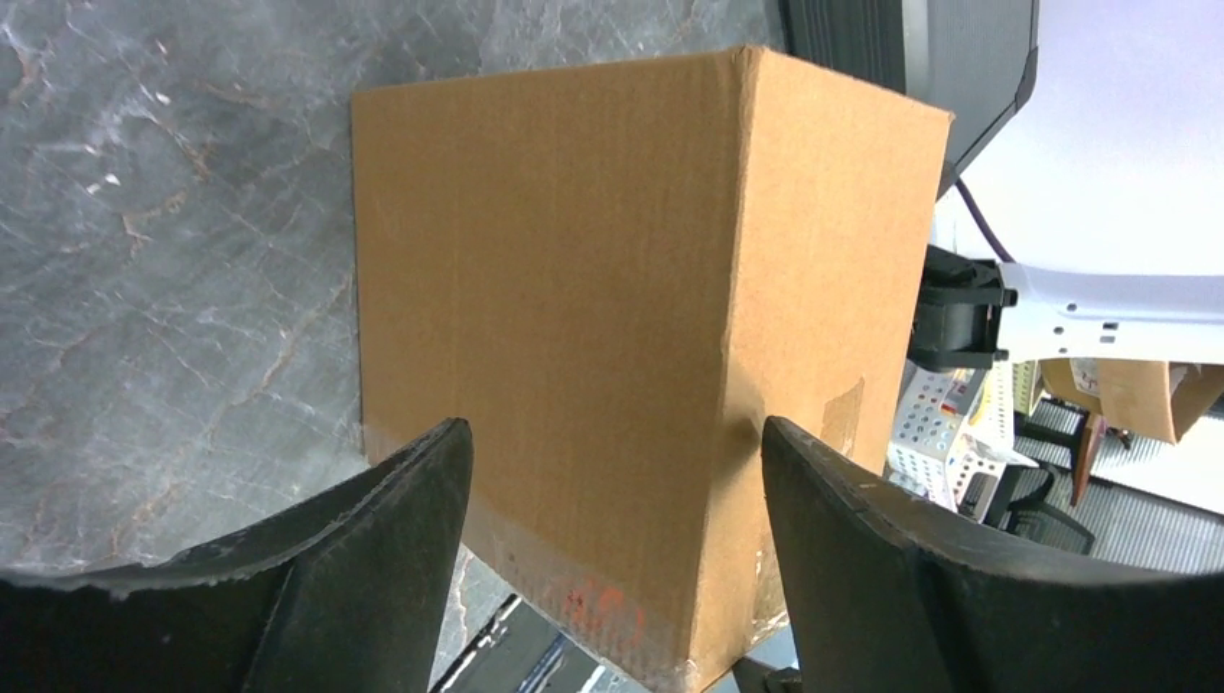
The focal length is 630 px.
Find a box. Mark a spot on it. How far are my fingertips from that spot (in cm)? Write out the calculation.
Where the fingertips would meet: pixel (613, 426), depth ≈ 14.9 cm
Box: pixel (644, 224), depth ≈ 14.3 cm
Ahead = object depth - fingertip depth = 14.3 - 14.9 = -0.6 cm
Right of the fingertips ≈ 0.7 cm
Down from the fingertips ≈ -4.7 cm
Distance = √(ahead² + right² + down²) = √((-0.6)² + 0.7² + (-4.7)²) = 4.8 cm
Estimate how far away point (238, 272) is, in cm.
23.4
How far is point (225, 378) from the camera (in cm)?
23.9
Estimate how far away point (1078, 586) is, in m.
0.05
